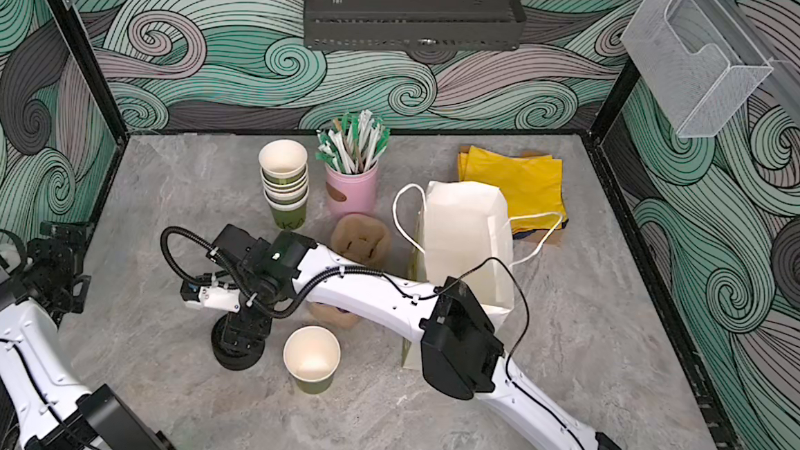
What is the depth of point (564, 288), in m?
0.971
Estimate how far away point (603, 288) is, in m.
0.975
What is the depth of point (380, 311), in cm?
59.1
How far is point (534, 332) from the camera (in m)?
0.915
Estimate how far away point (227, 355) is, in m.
0.833
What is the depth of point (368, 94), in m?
1.202
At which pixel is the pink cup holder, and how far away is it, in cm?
(346, 192), 99.4 cm
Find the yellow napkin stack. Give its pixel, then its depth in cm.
(534, 187), 107.7 cm
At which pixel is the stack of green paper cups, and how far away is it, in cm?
(283, 165), 96.5 cm
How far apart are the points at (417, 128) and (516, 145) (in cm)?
23.9
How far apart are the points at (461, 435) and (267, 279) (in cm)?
43.2
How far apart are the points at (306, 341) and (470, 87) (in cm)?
71.0
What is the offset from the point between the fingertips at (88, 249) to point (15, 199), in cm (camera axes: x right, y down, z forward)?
-17.0, -7.6, 8.4
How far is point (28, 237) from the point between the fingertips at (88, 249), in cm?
20.8
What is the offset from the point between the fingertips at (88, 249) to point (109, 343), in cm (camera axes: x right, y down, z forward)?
-1.4, 18.4, 10.3
